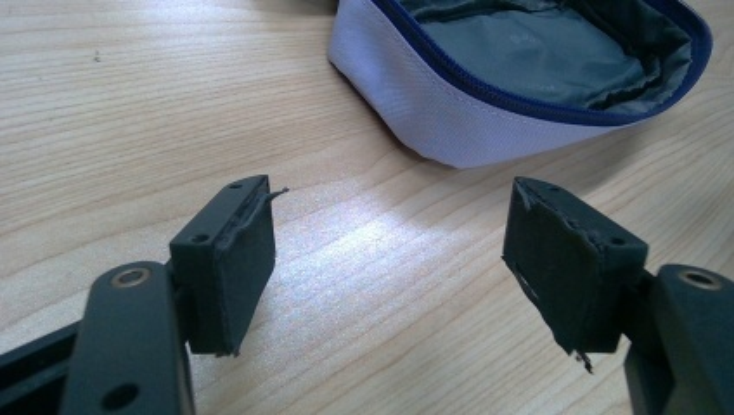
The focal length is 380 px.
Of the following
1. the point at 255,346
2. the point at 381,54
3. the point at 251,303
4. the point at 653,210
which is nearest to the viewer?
the point at 251,303

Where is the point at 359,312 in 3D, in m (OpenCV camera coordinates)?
(-0.002, 0.035, 0.123)

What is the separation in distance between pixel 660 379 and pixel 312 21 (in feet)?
0.65

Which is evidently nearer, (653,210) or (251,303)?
(251,303)

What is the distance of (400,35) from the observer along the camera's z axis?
141mm

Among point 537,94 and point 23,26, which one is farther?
point 537,94

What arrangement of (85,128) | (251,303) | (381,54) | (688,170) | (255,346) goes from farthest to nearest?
(688,170) > (381,54) > (85,128) > (255,346) > (251,303)

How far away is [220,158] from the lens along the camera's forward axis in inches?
5.46

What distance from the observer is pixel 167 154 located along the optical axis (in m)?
0.13

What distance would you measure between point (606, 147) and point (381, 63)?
141mm

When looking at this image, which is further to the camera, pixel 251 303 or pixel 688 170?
pixel 688 170

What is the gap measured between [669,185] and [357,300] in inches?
7.61

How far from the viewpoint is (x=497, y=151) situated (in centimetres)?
15.0

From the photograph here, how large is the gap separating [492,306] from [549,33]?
0.641 feet

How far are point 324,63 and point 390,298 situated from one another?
0.12m

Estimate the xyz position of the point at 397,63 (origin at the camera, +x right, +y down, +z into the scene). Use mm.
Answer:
(13, -56, 146)

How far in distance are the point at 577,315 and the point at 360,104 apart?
12.8cm

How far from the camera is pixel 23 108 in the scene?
0.420ft

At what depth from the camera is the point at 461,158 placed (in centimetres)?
15.2

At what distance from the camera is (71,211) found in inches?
4.53

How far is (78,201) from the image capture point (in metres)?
0.12

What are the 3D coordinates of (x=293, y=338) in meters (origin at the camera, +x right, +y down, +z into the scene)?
(-0.022, 0.040, 0.114)

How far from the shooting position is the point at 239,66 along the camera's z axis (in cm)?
16.5
